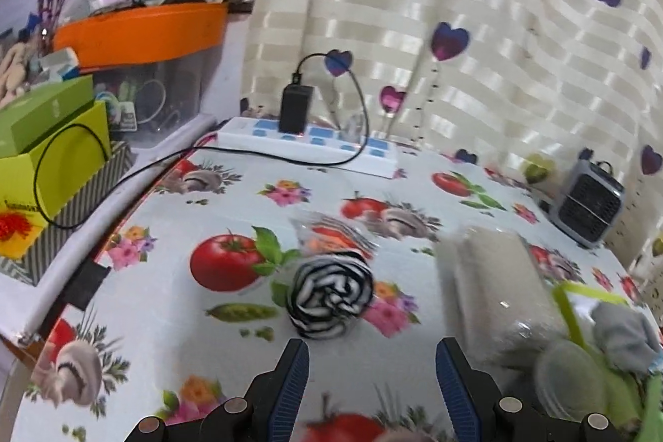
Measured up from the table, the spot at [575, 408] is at 2.3 inches.
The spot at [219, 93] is 1.4 inches above the table.
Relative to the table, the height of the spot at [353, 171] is 0.0 inches.
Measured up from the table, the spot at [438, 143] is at 0.9 inches.
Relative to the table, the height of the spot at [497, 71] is 7.5 inches.
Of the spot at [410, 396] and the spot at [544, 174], the spot at [544, 174] is higher.
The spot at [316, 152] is 0.6 inches above the table.
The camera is 7.7 inches above the table.
